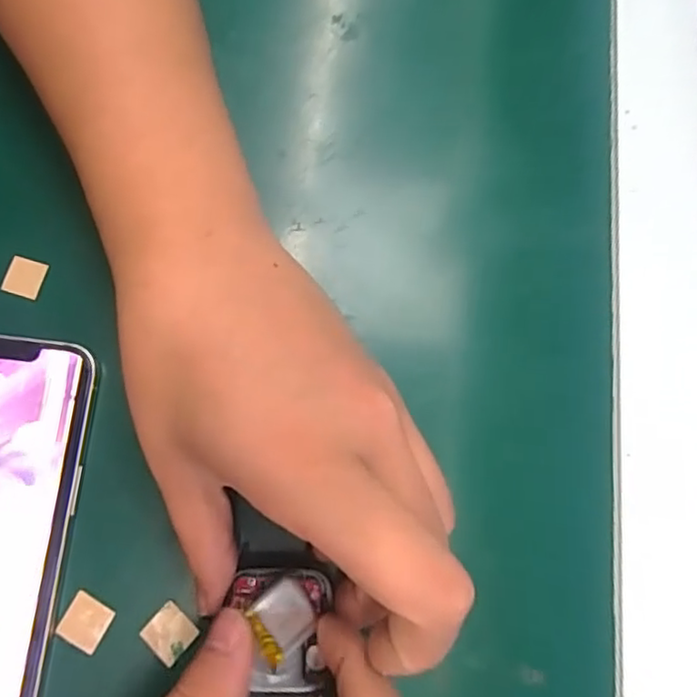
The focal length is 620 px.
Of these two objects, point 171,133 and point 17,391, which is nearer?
point 171,133

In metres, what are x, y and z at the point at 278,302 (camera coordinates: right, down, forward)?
(-0.022, -0.015, 0.190)

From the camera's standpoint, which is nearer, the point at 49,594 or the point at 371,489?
the point at 371,489

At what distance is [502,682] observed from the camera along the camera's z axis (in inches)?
9.30

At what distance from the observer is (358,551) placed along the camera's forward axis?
0.160m

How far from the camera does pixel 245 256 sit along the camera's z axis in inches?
7.63

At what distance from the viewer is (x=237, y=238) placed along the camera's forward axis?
0.196 m

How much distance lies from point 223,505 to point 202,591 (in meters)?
0.031

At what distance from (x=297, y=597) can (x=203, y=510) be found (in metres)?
0.042

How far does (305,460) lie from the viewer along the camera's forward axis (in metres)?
0.164

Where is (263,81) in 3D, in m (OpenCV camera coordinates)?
(-0.039, -0.120, 0.265)

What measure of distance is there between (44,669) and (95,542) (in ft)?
0.141

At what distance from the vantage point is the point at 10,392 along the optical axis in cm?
21.8

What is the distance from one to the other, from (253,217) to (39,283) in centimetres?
10.0

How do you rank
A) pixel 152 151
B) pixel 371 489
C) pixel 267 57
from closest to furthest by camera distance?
1. pixel 371 489
2. pixel 152 151
3. pixel 267 57

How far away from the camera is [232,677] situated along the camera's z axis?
0.187m

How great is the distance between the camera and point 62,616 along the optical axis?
0.710 ft

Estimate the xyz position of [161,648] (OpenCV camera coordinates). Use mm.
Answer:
(-66, 101, 219)

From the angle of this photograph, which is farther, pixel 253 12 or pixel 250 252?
pixel 253 12

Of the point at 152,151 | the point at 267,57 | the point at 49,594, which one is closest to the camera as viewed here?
the point at 152,151

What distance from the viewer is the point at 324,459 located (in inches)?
6.48

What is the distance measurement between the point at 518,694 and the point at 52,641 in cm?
15.8

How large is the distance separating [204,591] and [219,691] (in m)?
0.033
